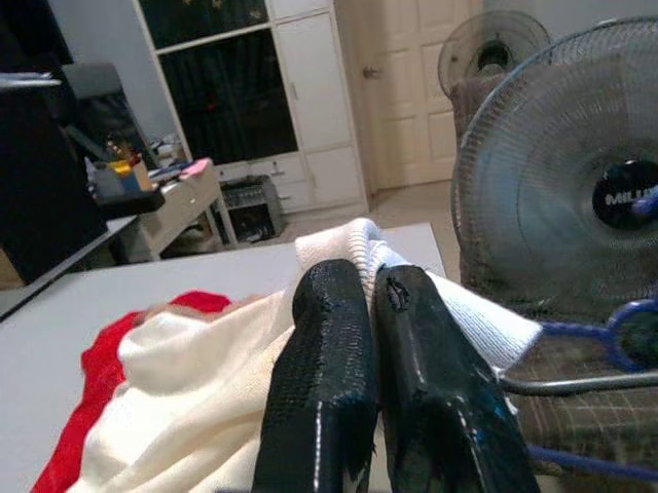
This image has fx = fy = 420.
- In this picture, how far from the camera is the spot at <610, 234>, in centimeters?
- It's 59.4 centimeters away.
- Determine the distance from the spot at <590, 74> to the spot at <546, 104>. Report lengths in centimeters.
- Approximately 6.4 centimeters.
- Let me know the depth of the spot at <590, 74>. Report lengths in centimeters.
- Approximately 56.2 centimeters.
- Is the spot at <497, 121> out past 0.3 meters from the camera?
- Yes
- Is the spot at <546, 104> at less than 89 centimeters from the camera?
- Yes
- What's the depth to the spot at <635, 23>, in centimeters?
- It's about 54.6 centimeters away.
